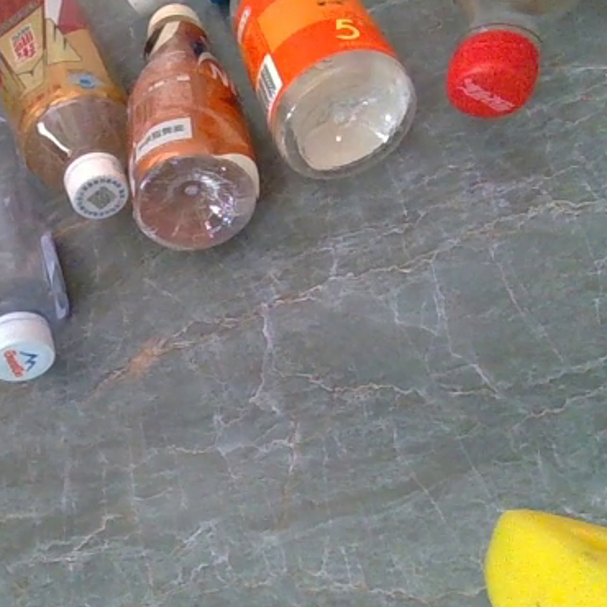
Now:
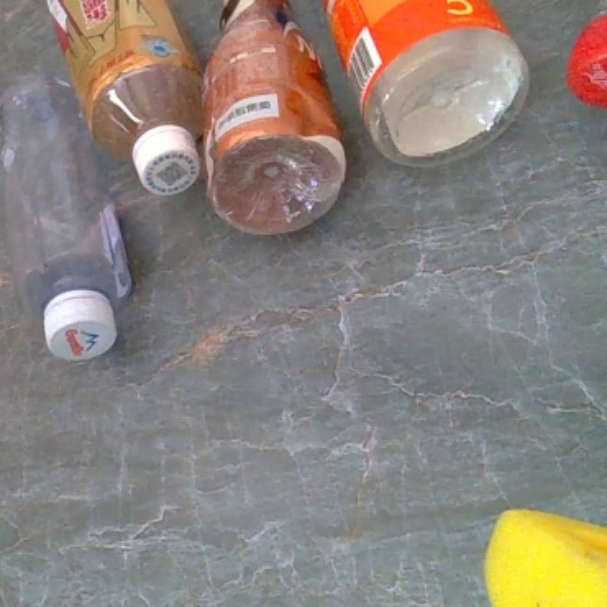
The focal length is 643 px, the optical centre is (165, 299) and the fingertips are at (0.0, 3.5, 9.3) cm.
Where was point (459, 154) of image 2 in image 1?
[362, 165]
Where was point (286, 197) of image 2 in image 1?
[207, 214]
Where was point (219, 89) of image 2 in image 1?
[138, 116]
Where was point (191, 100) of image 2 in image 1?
[117, 129]
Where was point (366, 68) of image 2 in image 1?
[270, 90]
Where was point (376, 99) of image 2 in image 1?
[280, 118]
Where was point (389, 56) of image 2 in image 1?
[288, 79]
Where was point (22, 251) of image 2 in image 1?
out of view
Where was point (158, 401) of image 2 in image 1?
[98, 415]
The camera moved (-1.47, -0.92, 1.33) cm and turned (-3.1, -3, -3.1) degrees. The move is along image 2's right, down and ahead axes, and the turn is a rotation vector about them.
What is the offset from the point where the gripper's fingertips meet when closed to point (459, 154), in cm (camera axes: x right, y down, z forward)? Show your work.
In image 1: (362, 165)
Lens distortion: small
With the camera's turn undone = (362, 165) rotated by (3.1, 3, 3.1) degrees = (410, 138)
Disparity in x = 410 - 459 = -49 px
Pixels from centre = 410 - 165 = 245 px
Depth = (focal length * move right - pixels from centre * move ahead) / disparity = (643 * (-1.47) - 245 * 1.33) / (-49) = (-945.21 - 325.85) / (-49) = -1271.06 / (-49) = 25.9 cm
Right of the camera = (x - centre x) * depth / focal length = (459 - 165) * 25.9 / 643 = 11.8 cm
Down from the camera = (y - centre y) * depth / focal length = (154 - 299) * 25.9 / 643 = -5.8 cm
Offset = (right, down, depth) - fingertips = (11.8, -5.8, 25.9) - (0.0, 3.5, 9.3) = (11.8, -9.3, 16.6) cm
Between the fingers? no
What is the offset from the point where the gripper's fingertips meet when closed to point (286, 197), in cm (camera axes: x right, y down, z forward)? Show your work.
In image 1: (207, 214)
Lens distortion: small
With the camera's turn undone = (207, 214) rotated by (3.1, 3, 3.1) degrees = (247, 181)
Disparity in x = 247 - 286 = -39 px
Pixels from centre = 247 - 165 = 82 px
Depth = (focal length * move right - pixels from centre * move ahead) / disparity = (643 * (-1.47) - 82 * 1.33) / (-39) = (-945.21 - 109.06) / (-39) = -1054.27 / (-39) = 27.0 cm
Right of the camera = (x - centre x) * depth / focal length = (286 - 165) * 27.0 / 643 = 5.1 cm
Down from the camera = (y - centre y) * depth / focal length = (197 - 299) * 27.0 / 643 = -4.3 cm
Offset = (right, down, depth) - fingertips = (5.1, -4.3, 27.0) - (0.0, 3.5, 9.3) = (5.1, -7.8, 17.7) cm
Between the fingers? no
